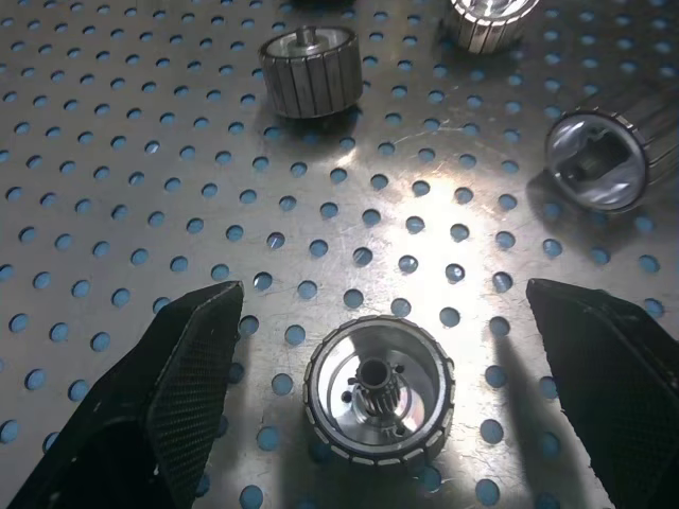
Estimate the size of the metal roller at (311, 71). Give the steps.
True size ~ 3.4 cm
Edge pixels: (267, 83), (359, 59)
Size in pixels = sqrt((359 - 267)**2 + (83 - 59)**2) = 95 px
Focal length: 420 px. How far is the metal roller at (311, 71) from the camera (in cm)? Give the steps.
Depth = focal length * true size / size in pixels = 420 * 3.4 / 95 = 15.0 cm
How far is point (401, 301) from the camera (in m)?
0.13
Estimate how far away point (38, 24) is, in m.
0.20
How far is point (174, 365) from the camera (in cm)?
6.8
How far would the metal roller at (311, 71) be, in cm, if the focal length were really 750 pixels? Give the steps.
Depth = focal length * true size / size in pixels = 750 * 3.4 / 95 = 26.8 cm
